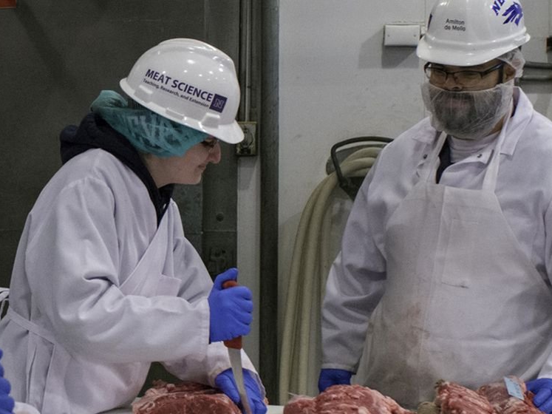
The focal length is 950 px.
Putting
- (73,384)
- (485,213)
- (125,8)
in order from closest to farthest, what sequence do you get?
(73,384) < (485,213) < (125,8)

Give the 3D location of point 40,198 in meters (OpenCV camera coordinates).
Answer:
(-0.54, -0.02, 2.16)

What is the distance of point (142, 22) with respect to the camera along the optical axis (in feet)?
12.2

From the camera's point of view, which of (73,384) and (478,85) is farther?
(478,85)

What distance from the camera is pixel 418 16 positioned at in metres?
3.77

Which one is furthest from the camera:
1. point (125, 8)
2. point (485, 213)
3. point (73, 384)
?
point (125, 8)

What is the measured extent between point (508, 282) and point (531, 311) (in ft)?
0.33

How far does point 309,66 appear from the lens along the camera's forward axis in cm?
380

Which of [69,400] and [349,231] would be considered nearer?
[69,400]

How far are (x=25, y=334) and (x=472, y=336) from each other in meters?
1.14

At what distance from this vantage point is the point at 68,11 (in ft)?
12.3

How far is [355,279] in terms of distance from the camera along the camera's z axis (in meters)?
2.88

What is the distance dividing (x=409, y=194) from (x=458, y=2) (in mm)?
542

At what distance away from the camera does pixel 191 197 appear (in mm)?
3804

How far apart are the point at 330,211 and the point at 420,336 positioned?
1.30m

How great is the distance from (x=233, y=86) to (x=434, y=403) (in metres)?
0.88

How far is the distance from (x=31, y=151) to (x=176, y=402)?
1.90 m

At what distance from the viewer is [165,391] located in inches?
89.7

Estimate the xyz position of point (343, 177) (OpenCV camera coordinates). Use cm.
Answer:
(26, -12, 370)

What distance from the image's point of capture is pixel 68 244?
78.2 inches

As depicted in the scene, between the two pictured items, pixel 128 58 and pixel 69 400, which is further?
pixel 128 58

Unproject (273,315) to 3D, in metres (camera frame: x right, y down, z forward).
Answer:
(-0.01, 0.44, 3.82)

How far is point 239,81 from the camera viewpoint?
3.76 m
